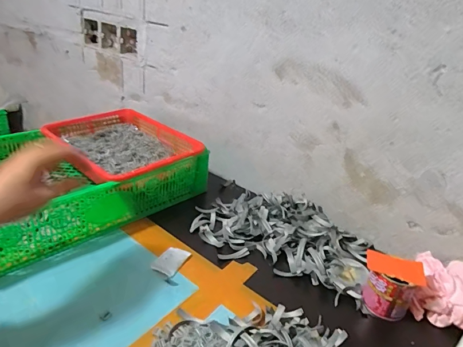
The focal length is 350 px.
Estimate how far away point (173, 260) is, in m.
0.562
